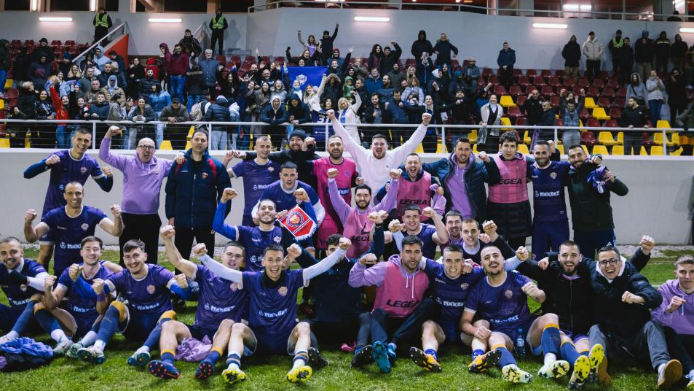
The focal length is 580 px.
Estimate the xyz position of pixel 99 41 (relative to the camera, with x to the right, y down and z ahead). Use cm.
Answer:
(-780, -485, 1833)

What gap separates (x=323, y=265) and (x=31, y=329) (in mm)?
3394

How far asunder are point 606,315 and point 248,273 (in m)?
3.67

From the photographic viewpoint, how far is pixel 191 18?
2100 centimetres

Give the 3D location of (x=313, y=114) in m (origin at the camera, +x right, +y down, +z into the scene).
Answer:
(-0.76, -1.85, 13.23)

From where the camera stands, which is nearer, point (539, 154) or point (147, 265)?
point (147, 265)

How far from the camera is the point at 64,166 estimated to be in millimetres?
7885

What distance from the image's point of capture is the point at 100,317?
625 centimetres

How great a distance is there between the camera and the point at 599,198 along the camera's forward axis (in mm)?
7725

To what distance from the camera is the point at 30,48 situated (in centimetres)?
1957

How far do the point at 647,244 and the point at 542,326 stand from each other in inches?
51.4

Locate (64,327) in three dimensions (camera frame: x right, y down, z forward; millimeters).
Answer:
(-3057, 1422, 6259)

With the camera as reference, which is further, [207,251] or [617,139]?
[617,139]

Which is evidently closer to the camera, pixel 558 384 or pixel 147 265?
pixel 558 384

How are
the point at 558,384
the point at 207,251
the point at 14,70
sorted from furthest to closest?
the point at 14,70, the point at 207,251, the point at 558,384

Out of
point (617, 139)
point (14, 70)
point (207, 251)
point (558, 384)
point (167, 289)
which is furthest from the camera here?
point (14, 70)

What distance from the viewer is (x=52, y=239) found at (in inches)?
283

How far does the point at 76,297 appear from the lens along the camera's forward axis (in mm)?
6224

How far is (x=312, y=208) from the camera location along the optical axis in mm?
7322

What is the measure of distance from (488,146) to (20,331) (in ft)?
34.0

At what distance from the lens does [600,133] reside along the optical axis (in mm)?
14892

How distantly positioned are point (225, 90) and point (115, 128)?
21.2 ft

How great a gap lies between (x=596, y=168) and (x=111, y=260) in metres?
9.14
